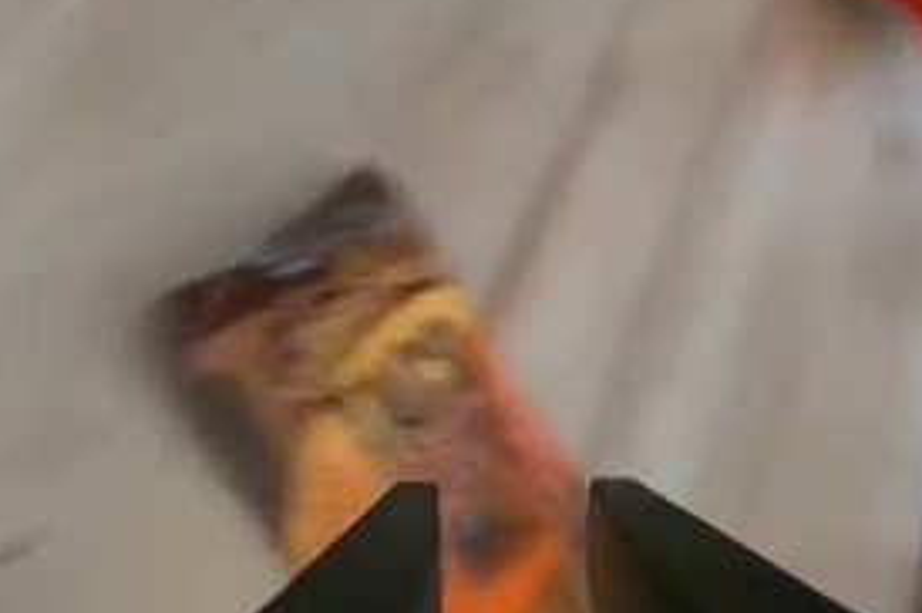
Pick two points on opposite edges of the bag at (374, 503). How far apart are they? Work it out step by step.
True span ≈ 6.6 cm
Opposite edges: (284, 560), (532, 405)
Span in the image = √((532 - 284)² + (560 - 405)²) = 292 px
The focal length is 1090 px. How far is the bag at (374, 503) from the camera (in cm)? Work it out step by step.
Distance from the camera = focal length · true span / span in the image = 1090 · 6.6 / 292 = 24.6 cm
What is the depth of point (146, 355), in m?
0.209
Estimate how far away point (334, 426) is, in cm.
22.0
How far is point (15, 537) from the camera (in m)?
0.187
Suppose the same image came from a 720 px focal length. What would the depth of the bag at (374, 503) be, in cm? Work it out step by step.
Distance from the camera = focal length · true span / span in the image = 720 · 6.6 / 292 = 16.3 cm
